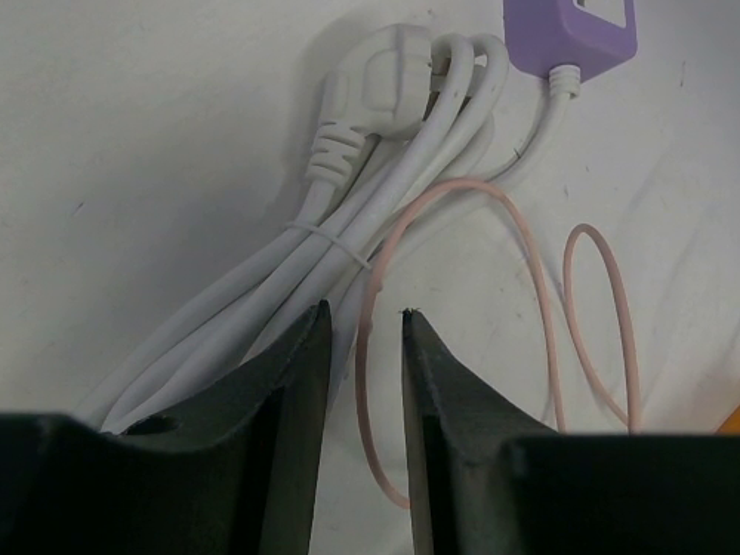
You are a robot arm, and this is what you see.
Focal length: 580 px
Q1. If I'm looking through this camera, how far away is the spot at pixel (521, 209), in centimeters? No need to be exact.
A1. Roughly 24 cm.

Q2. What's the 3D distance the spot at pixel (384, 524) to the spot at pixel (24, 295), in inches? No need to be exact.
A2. The distance is about 5 in.

